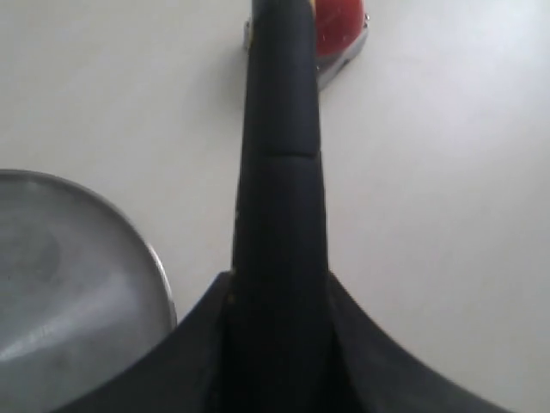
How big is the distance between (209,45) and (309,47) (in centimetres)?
30.0

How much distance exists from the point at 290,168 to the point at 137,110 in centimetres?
29.4

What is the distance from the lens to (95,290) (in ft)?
0.952

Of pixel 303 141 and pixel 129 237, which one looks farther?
pixel 129 237

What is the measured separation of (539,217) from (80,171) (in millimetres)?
365

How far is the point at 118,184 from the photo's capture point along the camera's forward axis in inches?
12.95

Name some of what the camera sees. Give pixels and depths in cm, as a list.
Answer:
- button [339, 29]: 34.5 cm
- hammer handle [279, 172]: 9.4 cm

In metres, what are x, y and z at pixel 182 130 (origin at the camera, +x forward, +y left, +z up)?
(0.352, 0.076, 0.048)

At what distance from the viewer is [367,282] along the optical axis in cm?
31.1

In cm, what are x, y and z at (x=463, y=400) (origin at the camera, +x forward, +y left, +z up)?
(6.2, -2.8, -3.1)

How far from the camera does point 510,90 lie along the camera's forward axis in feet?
1.291

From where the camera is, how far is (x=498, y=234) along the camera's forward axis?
1.095ft

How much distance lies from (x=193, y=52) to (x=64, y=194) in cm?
16.8

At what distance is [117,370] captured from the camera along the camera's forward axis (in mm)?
272

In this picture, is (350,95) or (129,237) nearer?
(129,237)

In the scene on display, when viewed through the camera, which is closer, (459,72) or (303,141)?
(303,141)

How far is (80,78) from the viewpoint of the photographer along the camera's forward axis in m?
0.366

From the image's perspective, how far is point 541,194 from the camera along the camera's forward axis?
13.82 inches
